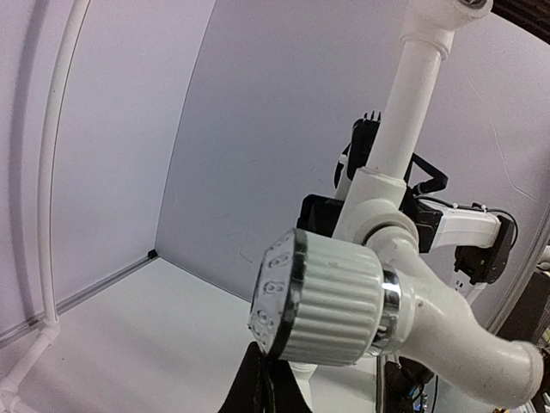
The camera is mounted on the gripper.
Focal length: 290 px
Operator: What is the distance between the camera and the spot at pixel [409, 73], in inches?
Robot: 5.7 in
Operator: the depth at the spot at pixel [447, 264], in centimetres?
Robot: 64.3 cm
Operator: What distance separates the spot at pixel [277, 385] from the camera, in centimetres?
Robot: 6.6 cm
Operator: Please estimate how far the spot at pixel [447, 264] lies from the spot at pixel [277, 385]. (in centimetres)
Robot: 74.5 cm
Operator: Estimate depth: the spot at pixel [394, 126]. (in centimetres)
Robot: 15.4 cm
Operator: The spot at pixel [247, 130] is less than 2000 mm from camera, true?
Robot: yes
